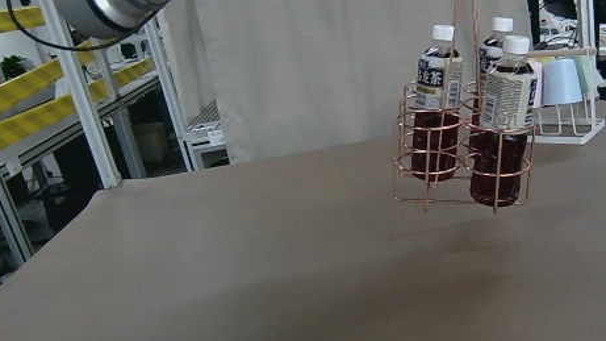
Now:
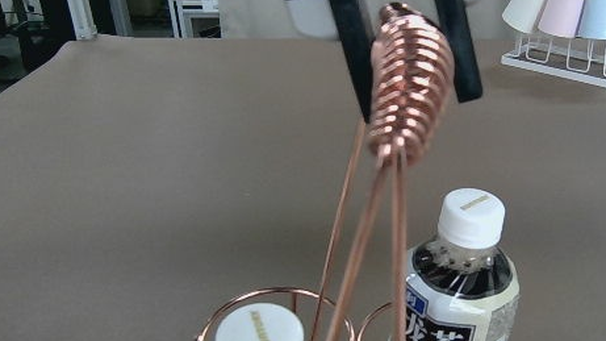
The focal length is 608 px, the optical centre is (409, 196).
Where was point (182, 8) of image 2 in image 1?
[191, 146]
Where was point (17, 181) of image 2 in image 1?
[74, 312]
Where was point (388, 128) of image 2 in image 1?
moved
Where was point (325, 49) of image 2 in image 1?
[325, 157]
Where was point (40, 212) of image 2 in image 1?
[98, 334]
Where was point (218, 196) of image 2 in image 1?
[250, 294]
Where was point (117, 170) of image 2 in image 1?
[159, 289]
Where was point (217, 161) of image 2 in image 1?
[244, 266]
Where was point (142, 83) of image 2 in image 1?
[168, 214]
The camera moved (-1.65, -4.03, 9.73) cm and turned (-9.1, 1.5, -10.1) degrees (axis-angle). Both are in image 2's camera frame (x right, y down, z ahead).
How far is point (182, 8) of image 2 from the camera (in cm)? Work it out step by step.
In image 1: (191, 146)
Lens distortion: small
With the camera's turn undone = (191, 146) rotated by (9.1, -1.5, 10.1) degrees = (187, 5)
Parallax in x = 187 - 182 = 5 px, too small to triangulate
Depth by eye ≈ 185.9 cm
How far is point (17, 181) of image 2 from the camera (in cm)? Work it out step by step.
In image 1: (74, 312)
Lens distortion: small
With the camera's turn undone = (74, 312) rotated by (9.1, -1.5, 10.1) degrees = (50, 154)
Parallax in x = 50 - 17 = 33 px
Pixels from centre = 50 - 409 = -359 px
Depth = (focal length · move right - pixels from centre · move ahead) / parallax = (608 · (-1.65) - (-359) · 9.73) / 33 = (-1003.2 - (-3493.07)) / 33 = 2489.87 / 33 = 75.5 cm
